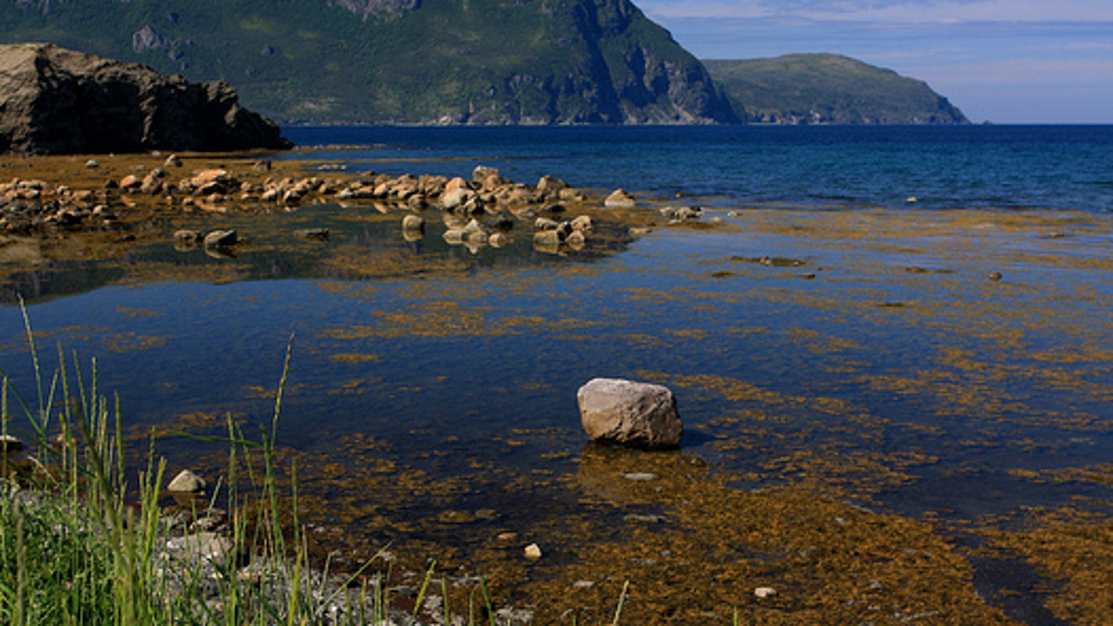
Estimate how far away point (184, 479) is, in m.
6.273
